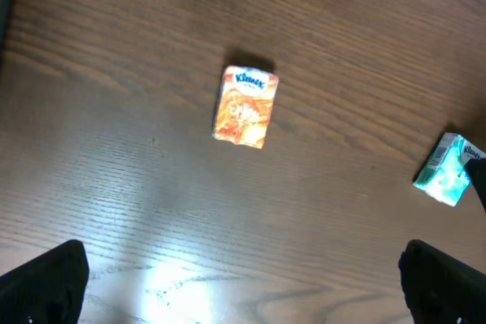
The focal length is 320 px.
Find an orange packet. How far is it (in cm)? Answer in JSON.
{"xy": [250, 84], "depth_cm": 31.1}
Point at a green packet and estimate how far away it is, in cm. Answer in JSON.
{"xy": [442, 181], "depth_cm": 38.3}
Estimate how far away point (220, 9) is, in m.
0.323
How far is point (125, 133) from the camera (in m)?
0.327
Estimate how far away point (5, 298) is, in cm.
6.8
